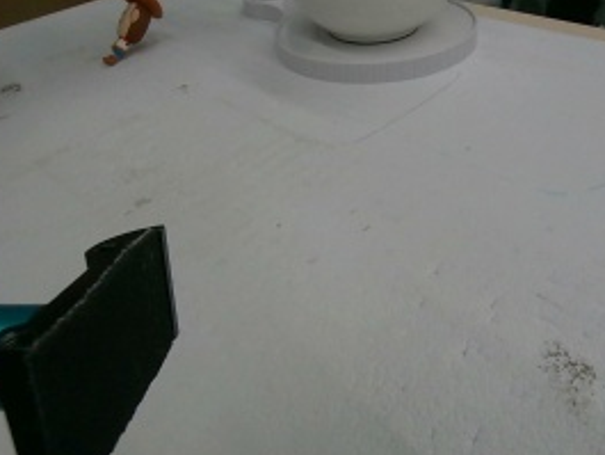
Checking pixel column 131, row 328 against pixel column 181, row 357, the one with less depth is pixel column 131, row 328.
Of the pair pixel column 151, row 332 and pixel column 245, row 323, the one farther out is pixel column 245, row 323.
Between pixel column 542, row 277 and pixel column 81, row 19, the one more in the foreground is pixel column 542, row 277.
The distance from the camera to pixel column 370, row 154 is 28.9 cm.
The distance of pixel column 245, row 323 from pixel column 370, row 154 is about 13.2 cm.
